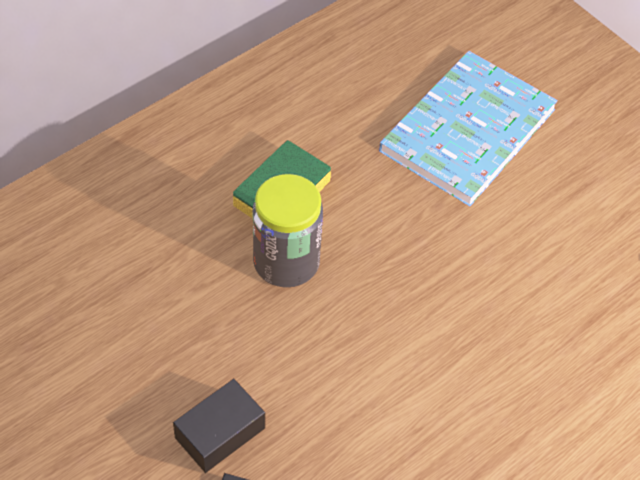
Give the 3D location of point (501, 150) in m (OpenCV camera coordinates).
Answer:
(0.221, -0.109, 1.519)

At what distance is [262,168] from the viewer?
1477 millimetres

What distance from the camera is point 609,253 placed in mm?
1459

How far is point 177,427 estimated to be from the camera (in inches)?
49.95

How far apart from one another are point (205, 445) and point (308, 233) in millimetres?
249

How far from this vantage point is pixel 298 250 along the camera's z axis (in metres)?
1.35

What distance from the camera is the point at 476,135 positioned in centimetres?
153.1

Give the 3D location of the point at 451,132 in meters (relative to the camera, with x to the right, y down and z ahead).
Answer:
(0.161, -0.132, 1.532)

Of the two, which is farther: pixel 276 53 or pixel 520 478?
pixel 276 53

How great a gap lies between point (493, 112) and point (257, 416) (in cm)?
51.8

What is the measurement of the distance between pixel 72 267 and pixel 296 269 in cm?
25.8

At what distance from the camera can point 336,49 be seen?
5.341ft

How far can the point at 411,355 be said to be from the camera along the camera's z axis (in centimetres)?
137.1

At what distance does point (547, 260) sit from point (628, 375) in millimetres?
167

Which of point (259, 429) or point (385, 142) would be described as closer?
point (259, 429)

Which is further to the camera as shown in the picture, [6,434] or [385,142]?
[385,142]

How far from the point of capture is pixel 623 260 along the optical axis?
4.770 ft
